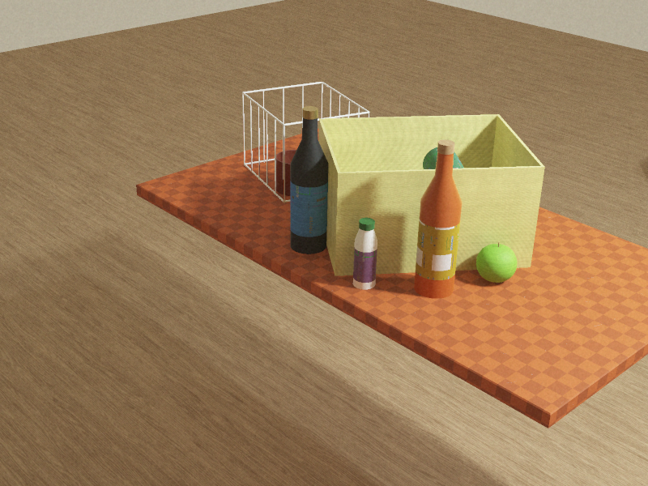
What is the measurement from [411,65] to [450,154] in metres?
4.308

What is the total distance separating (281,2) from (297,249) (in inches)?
227.58

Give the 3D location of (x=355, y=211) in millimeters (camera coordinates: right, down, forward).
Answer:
(60, -61, 1728)

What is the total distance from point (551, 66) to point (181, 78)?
2357 millimetres

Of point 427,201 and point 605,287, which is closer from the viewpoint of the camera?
point 427,201

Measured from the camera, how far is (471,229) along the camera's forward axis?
177.9cm

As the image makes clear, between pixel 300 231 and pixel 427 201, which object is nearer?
pixel 427 201

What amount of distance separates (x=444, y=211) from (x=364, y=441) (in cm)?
108.5

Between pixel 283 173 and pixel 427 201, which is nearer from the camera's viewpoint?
pixel 427 201

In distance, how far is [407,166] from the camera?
6.638 feet

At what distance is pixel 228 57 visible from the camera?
5.874 meters

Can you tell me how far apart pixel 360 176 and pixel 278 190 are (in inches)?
18.64

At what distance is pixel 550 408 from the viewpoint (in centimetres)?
142.7

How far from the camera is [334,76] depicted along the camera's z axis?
218.31 inches

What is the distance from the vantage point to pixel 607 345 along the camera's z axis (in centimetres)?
158.9

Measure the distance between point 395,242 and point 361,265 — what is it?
9.5cm

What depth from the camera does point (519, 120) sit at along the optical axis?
4.907 m

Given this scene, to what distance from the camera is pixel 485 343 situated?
1589 mm

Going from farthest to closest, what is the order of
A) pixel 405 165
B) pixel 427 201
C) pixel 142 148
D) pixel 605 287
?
pixel 142 148 → pixel 405 165 → pixel 605 287 → pixel 427 201

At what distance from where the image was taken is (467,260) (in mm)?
1810

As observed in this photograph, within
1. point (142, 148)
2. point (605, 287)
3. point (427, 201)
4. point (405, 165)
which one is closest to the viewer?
point (427, 201)

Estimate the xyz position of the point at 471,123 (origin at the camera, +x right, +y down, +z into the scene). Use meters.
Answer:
(0.324, -0.263, 1.994)

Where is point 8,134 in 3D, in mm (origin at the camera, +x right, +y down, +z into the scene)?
(-1589, -545, 4564)
